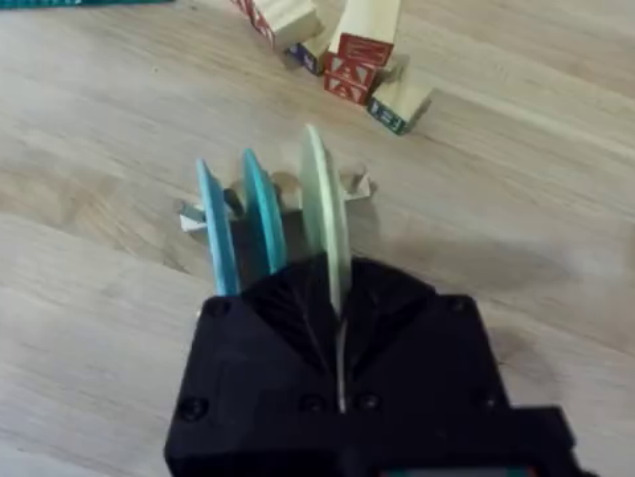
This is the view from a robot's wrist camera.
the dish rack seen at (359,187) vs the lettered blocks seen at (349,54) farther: the dish rack
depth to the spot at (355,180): 337 millimetres
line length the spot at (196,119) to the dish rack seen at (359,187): 122 millimetres
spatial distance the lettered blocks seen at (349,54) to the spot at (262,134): 90 millimetres
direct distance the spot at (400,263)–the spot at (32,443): 266 millimetres
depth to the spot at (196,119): 338 millimetres
